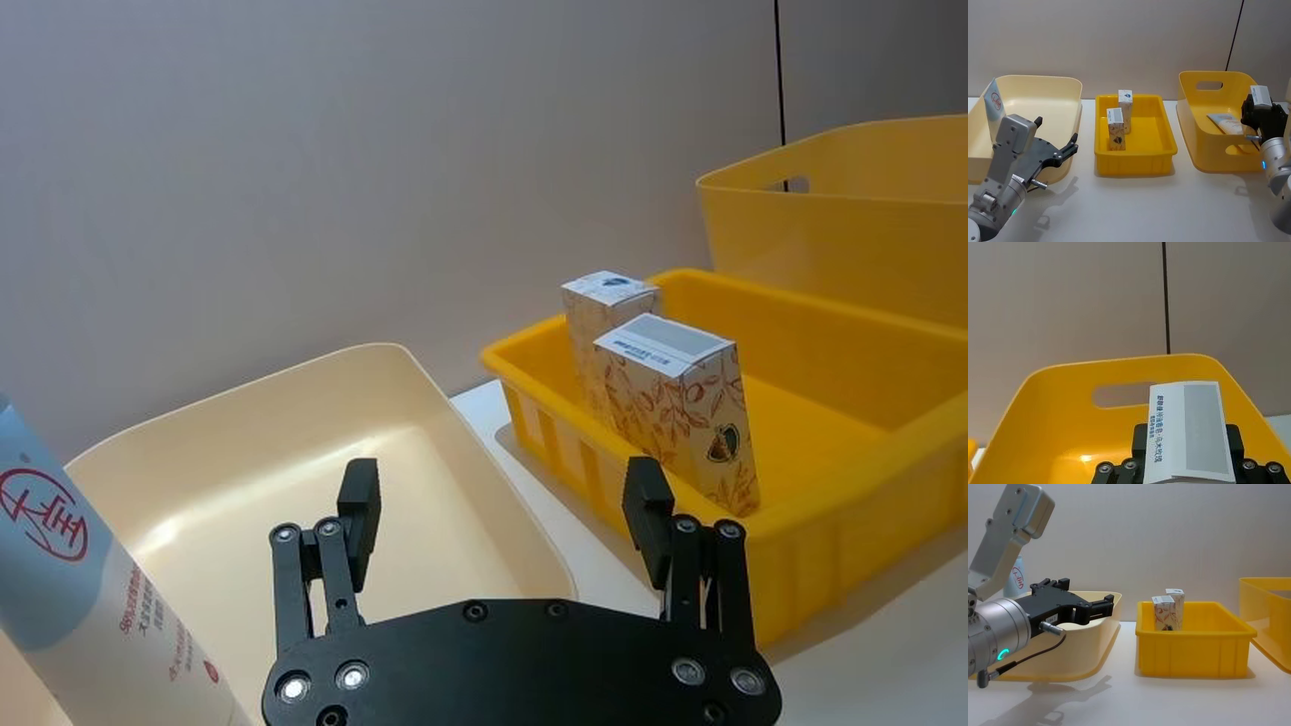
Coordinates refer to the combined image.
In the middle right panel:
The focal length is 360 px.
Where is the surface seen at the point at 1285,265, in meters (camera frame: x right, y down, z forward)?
(0.181, -0.113, 0.399)

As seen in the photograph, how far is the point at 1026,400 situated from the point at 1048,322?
0.100 m

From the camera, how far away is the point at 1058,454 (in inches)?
16.55

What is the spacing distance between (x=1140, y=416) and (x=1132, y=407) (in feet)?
0.048

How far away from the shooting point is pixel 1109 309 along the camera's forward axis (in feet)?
1.360

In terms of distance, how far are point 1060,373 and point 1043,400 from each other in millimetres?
34

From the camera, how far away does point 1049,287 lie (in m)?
0.401

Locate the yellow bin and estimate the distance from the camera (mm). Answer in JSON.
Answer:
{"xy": [1038, 449], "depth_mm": 378}

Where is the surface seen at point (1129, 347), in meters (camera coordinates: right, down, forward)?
(0.001, -0.019, 0.434)

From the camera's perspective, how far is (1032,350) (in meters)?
0.430

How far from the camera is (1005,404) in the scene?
45.8 cm

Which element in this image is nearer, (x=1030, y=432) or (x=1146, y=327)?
(x=1030, y=432)

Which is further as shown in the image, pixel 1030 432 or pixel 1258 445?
pixel 1030 432

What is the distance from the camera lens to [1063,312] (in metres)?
0.413

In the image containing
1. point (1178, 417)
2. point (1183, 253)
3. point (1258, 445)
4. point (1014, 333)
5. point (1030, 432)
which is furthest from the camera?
point (1014, 333)

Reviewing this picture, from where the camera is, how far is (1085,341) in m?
0.428

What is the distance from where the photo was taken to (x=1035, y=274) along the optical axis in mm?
395

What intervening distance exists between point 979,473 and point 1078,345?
0.212 meters
